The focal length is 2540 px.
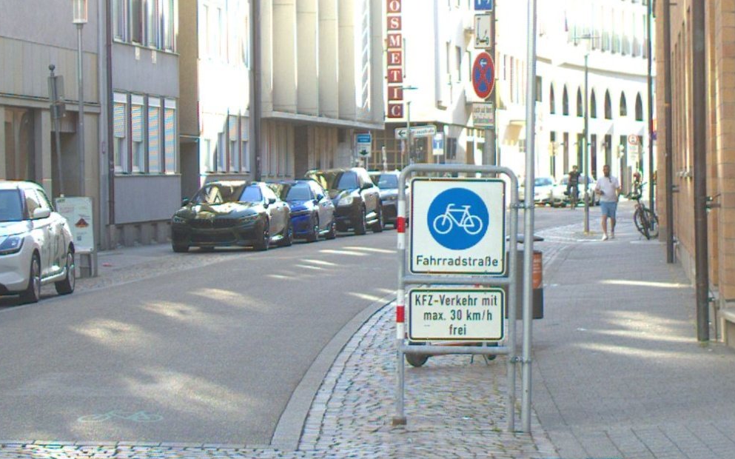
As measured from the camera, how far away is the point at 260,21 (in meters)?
64.4

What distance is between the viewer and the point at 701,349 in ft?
69.3

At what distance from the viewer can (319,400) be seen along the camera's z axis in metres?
17.4

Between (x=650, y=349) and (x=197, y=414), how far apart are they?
646cm

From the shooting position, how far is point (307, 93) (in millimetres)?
70504

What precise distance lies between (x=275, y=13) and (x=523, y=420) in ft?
166

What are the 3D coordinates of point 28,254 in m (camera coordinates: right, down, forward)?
(-3.97, 0.29, 29.62)

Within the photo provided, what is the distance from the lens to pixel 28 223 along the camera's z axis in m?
30.1

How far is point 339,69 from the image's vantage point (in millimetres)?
74066

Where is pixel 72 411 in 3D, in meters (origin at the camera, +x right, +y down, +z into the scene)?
(-1.90, 1.16, 16.22)

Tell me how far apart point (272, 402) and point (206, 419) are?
1.12 meters

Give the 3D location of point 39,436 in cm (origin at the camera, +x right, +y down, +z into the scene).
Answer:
(-192, 121, 1479)

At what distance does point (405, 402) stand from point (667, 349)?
485 cm

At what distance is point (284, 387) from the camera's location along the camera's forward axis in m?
18.1

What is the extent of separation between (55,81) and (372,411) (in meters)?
29.3

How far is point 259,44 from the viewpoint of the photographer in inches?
2533

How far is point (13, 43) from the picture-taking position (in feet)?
140
